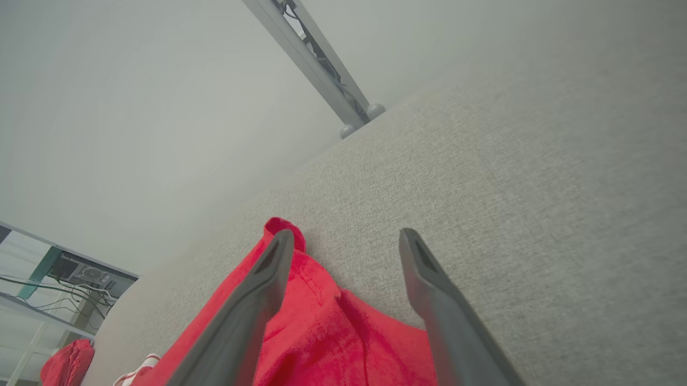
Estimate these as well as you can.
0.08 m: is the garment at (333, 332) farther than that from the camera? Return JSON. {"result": true}
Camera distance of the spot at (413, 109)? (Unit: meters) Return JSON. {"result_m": 0.264}
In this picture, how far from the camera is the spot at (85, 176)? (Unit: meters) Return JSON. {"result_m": 0.642}
